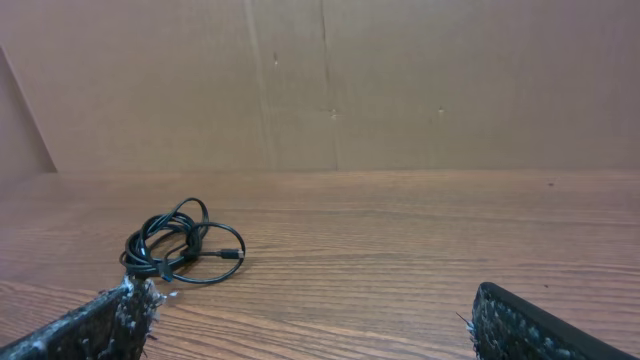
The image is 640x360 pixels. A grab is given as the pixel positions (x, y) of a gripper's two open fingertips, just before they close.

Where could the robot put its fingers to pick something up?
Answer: [[170, 254], [219, 245]]

